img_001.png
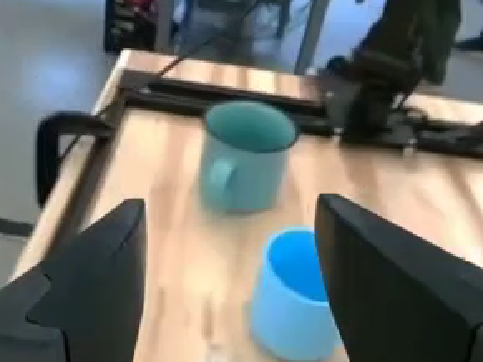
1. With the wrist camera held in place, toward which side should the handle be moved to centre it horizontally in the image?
right
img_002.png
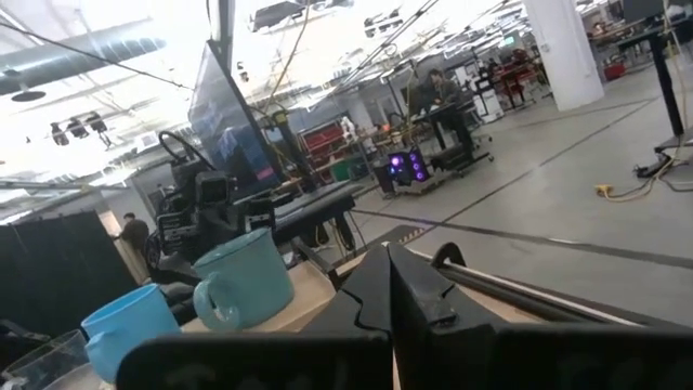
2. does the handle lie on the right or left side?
left
